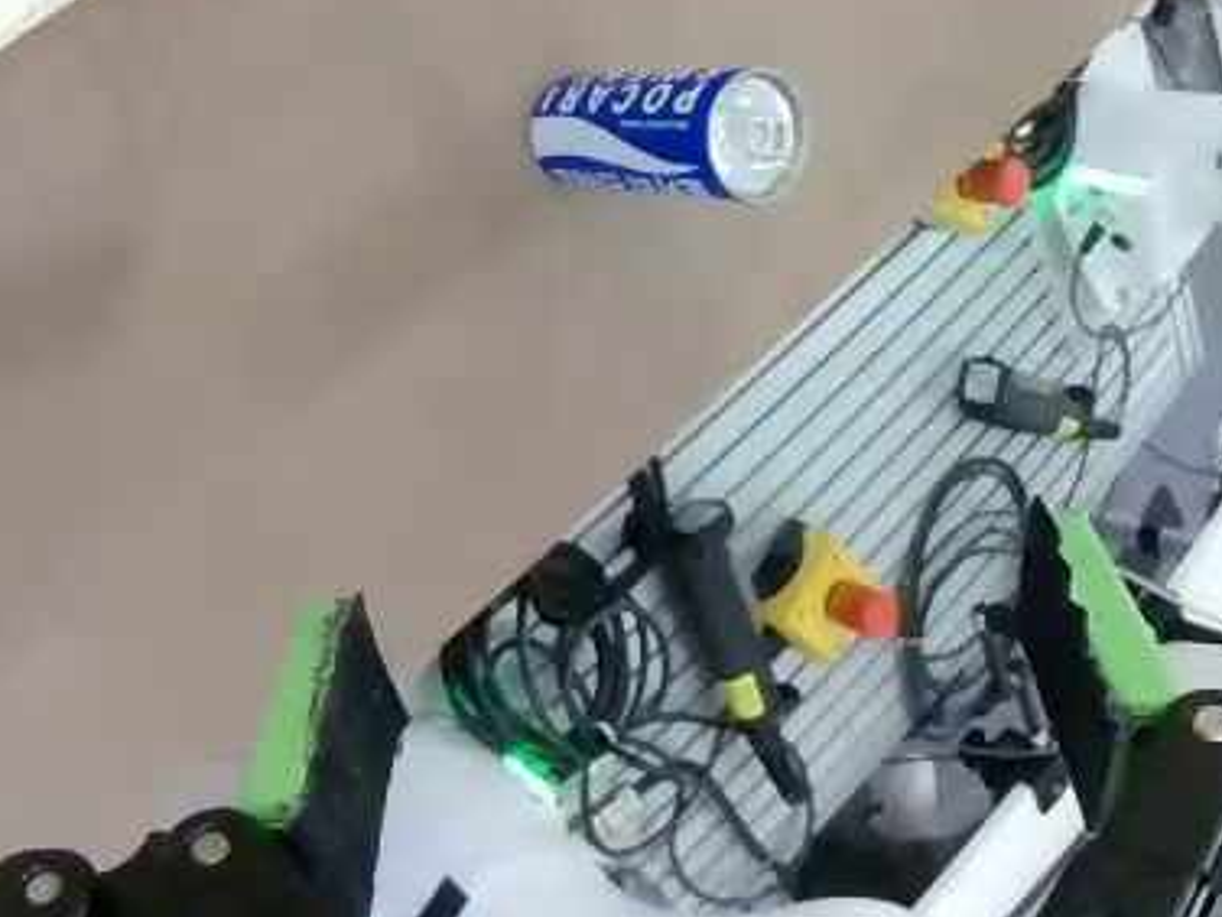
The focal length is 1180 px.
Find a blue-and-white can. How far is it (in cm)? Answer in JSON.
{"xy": [719, 128], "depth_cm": 44.1}
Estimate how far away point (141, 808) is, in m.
0.495
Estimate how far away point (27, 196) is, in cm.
41.3
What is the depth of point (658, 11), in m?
0.547
